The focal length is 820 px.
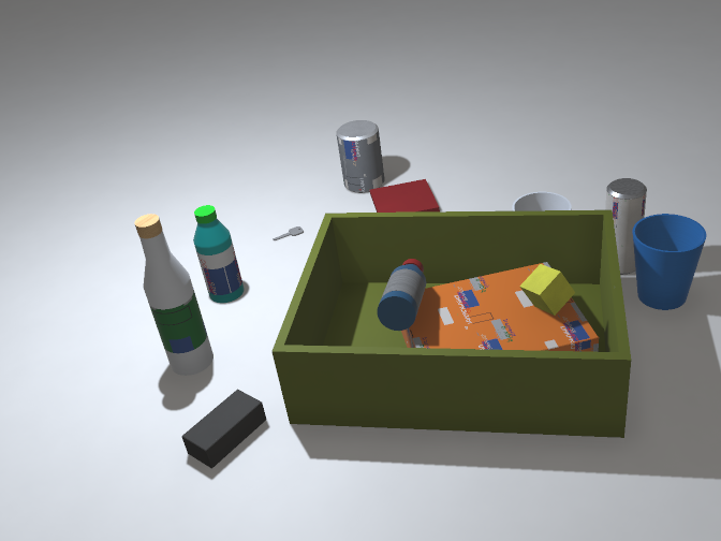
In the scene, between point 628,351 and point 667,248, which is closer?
point 628,351

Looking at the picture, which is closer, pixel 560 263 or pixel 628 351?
pixel 628 351

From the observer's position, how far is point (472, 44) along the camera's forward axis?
197.7cm

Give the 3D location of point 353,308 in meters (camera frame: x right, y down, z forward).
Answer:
(-0.010, 0.055, 1.193)

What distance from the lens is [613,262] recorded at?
1.013 meters

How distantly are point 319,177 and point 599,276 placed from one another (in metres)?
0.585

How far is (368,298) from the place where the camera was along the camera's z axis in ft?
3.961

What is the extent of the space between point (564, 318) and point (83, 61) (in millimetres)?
1667

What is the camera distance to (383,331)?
1143mm

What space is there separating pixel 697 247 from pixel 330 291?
1.624 feet

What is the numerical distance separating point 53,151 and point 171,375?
850mm

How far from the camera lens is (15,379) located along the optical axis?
3.815ft

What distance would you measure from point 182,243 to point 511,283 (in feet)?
1.942

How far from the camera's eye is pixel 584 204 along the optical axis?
1.347 metres

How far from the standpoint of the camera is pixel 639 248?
1.070 m

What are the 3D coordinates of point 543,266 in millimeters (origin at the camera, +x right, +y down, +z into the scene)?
(230, -5, 1031)

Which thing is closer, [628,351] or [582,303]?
[628,351]

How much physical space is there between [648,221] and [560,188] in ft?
0.980

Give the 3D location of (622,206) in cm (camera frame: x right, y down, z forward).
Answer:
(35.7, -8.7, 111.5)

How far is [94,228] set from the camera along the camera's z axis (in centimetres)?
148.1

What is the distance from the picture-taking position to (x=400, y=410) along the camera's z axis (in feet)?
3.205
